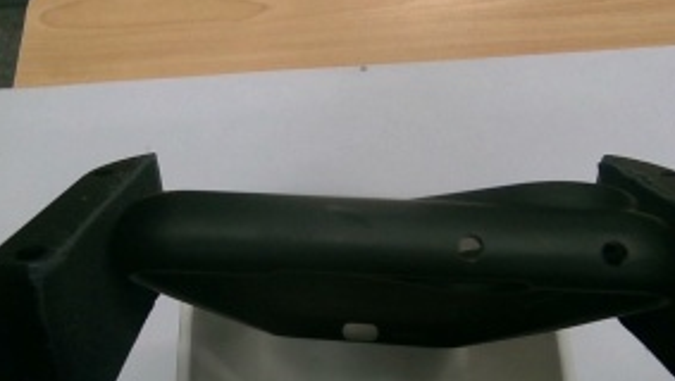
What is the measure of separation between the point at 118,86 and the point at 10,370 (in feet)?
0.756

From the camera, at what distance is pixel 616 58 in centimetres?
26.9

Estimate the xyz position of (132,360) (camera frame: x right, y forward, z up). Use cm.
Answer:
(-8.8, 21.8, -7.4)

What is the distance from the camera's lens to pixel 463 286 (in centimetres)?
8.0

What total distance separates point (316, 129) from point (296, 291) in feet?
0.599

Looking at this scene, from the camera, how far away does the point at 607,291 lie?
0.257 ft

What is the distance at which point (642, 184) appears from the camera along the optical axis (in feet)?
0.291

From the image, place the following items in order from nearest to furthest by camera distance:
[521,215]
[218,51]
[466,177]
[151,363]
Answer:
[521,215] → [151,363] → [466,177] → [218,51]

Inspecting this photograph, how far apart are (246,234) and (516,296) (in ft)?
0.143

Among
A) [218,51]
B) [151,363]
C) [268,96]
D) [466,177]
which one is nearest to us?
[151,363]

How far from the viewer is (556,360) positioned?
0.128 metres

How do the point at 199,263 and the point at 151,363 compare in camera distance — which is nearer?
the point at 199,263

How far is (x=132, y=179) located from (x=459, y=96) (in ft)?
0.668

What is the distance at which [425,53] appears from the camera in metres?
0.299

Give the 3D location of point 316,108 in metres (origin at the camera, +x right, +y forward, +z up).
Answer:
(-0.011, 0.265, 0.041)

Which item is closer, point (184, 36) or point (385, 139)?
point (385, 139)

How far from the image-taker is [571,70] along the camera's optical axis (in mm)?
267

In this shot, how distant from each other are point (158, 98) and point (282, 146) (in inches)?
2.80

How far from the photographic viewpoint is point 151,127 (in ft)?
0.866

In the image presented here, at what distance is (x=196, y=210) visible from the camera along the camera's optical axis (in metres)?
0.085

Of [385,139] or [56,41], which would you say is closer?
[385,139]

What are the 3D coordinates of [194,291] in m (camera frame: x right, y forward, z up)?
(-0.024, 0.086, -0.017)

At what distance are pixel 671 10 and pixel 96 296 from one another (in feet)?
1.128
